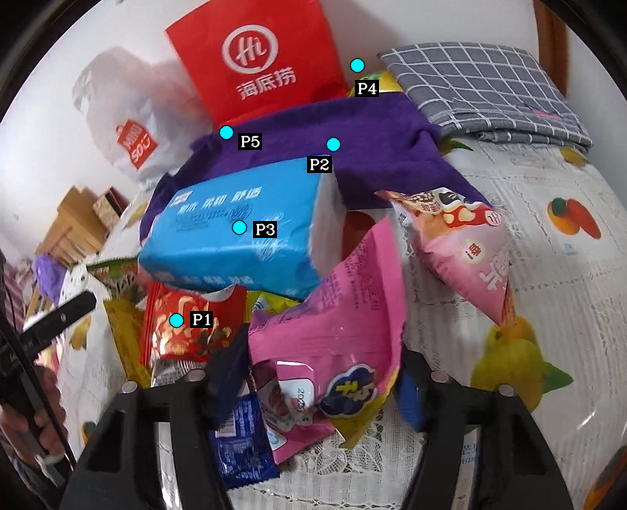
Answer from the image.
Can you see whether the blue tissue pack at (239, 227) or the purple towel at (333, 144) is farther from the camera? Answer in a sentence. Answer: When the blue tissue pack at (239, 227) and the purple towel at (333, 144) are compared by camera distance, the farther is the purple towel.
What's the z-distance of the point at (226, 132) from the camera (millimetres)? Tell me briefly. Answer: The scene depth at the point at (226, 132) is 342 millimetres.
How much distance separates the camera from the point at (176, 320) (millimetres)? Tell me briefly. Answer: The scene depth at the point at (176, 320) is 114 millimetres.
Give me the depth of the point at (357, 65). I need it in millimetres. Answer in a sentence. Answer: The point at (357, 65) has a depth from the camera of 319 millimetres.
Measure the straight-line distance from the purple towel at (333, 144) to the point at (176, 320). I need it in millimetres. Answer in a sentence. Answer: The straight-line distance between the purple towel at (333, 144) and the point at (176, 320) is 252 millimetres.
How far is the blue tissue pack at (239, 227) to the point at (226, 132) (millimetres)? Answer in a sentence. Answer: The direct distance between the blue tissue pack at (239, 227) and the point at (226, 132) works out to 316 millimetres.
